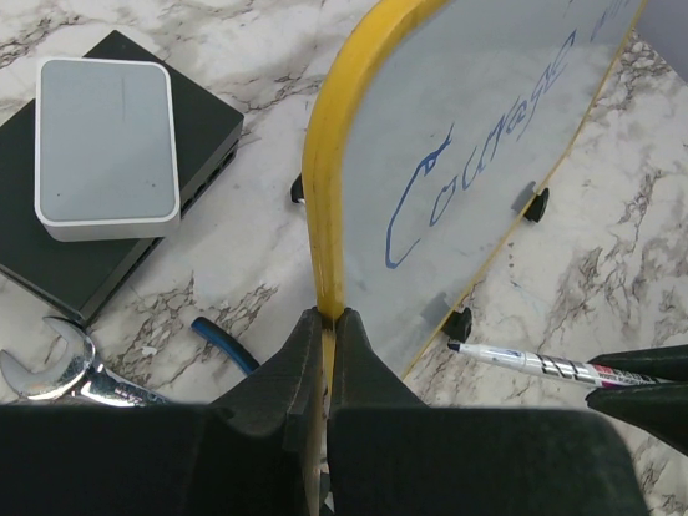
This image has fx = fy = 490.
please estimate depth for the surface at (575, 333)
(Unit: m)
The surface at (575, 333) sits about 0.408 metres away.
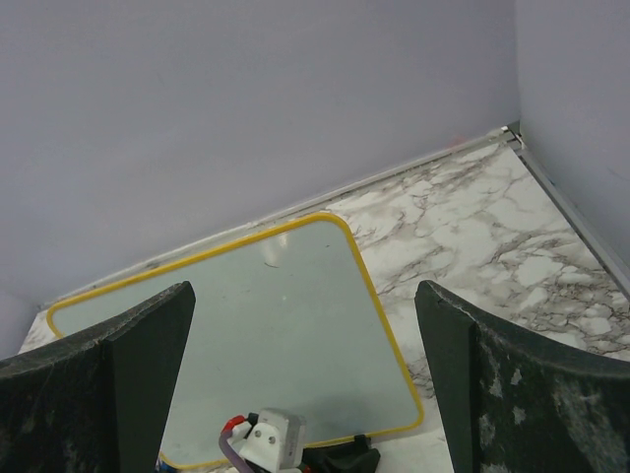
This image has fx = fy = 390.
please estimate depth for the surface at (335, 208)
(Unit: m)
The surface at (335, 208) sits about 0.747 metres away.
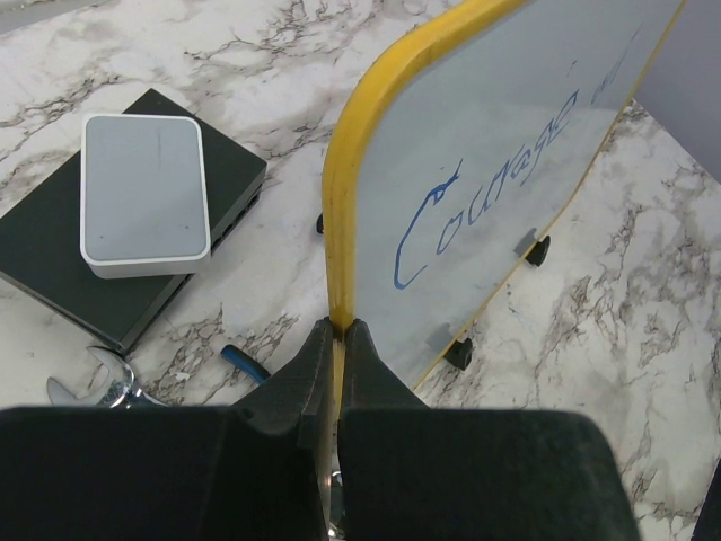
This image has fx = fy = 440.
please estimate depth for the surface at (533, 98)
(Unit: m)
The surface at (533, 98) sits about 0.164 metres away.
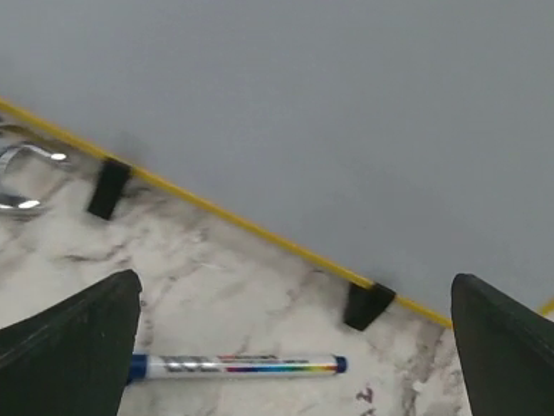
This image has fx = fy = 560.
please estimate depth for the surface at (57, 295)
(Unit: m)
The surface at (57, 295) sits about 0.261 metres away.
